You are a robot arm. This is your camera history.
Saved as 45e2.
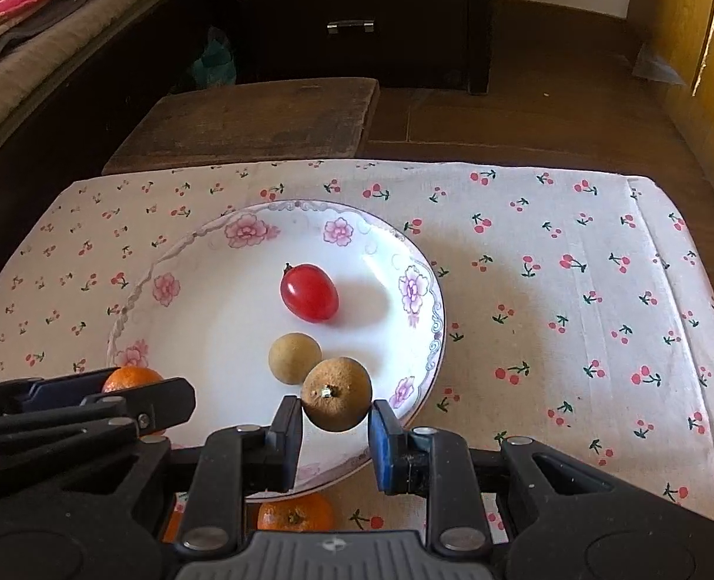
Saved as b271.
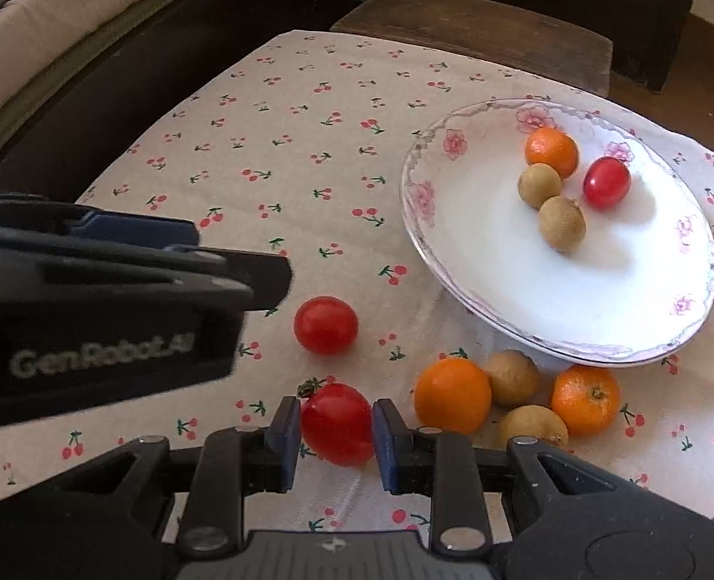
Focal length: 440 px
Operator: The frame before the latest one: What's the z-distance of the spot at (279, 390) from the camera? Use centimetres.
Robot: 22.3 cm
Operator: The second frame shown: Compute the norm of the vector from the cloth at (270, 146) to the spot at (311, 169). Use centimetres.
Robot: 4.1 cm
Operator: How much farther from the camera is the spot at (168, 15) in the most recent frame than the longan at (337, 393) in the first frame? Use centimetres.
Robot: 17.8 cm
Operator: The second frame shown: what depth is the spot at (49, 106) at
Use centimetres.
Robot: 25.6 cm
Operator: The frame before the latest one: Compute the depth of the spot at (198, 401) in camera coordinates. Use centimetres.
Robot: 22.3 cm
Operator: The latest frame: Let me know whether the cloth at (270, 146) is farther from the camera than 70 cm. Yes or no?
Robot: no
